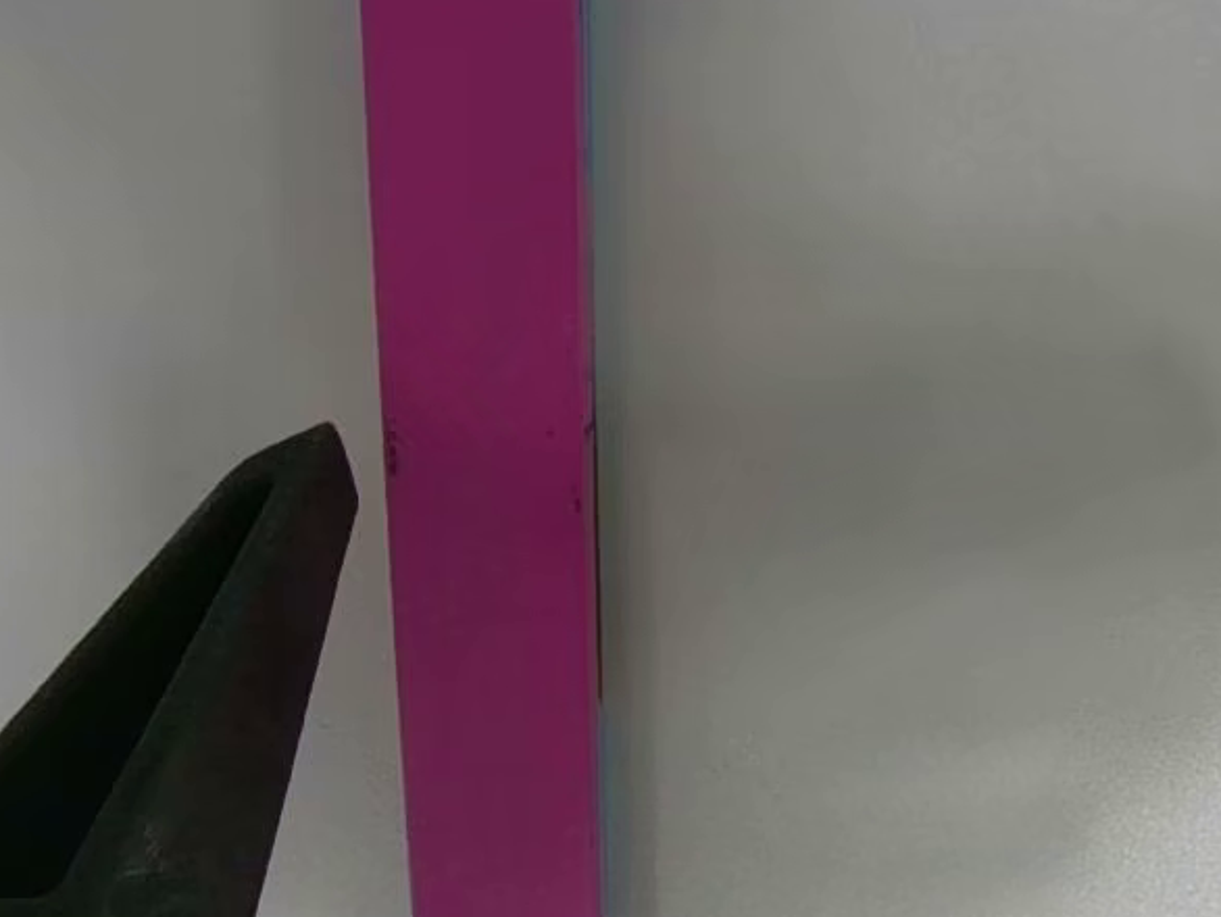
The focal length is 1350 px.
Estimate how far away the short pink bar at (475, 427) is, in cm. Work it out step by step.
True size ≈ 2.0 cm
Endpoints: (385, 431), (591, 422)
Apparent size = √((591 − 385)² + (431 − 422)²) = 206 px
Depth = focal length × true size / apparent size = 1350 × 2.0 / 206 = 13.1 cm
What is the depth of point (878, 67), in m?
0.13
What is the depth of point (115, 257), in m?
0.14
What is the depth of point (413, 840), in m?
0.14
